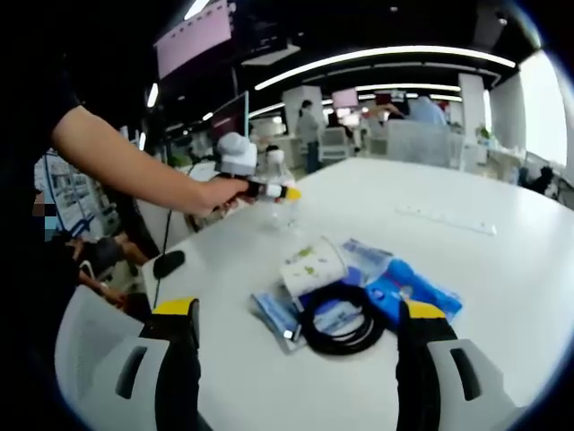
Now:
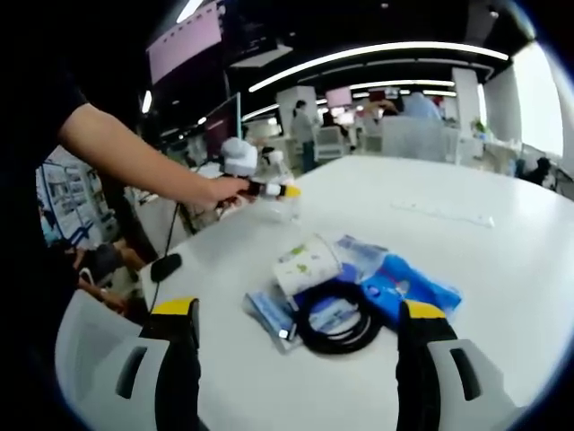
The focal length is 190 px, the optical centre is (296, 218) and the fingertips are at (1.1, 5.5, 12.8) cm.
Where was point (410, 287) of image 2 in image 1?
[413, 292]
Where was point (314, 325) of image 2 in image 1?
[318, 326]
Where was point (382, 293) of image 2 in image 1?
[386, 296]
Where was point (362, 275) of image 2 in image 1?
[367, 278]
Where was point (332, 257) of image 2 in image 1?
[338, 260]
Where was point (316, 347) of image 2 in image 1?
[320, 348]
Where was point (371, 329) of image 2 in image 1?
[374, 332]
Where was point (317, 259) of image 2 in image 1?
[324, 261]
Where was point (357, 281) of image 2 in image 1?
[362, 284]
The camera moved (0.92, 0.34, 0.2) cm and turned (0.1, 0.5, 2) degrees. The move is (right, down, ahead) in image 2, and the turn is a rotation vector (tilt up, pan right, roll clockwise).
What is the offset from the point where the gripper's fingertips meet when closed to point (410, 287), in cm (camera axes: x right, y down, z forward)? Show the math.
In image 1: (413, 292)
Lens distortion: too large to triangulate
Depth ~ 20.4 cm
Right of the camera ~ 14.9 cm
Down from the camera ~ 9.0 cm
From the fingertips = (right, down, depth) - fingertips = (14.9, 9.0, 20.4) - (1.1, 5.5, 12.8) = (13.8, 3.5, 7.6) cm
If I closed now, would that point be between the fingertips? no
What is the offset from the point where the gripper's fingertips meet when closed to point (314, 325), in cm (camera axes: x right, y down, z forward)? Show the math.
In image 1: (318, 326)
Lens distortion: too large to triangulate
Depth ~ 21.3 cm
Right of the camera ~ 2.3 cm
Down from the camera ~ 13.5 cm
From the fingertips = (right, down, depth) - fingertips = (2.3, 13.5, 21.3) - (1.1, 5.5, 12.8) = (1.2, 8.0, 8.5) cm
If I closed now, would that point be between the fingertips? no
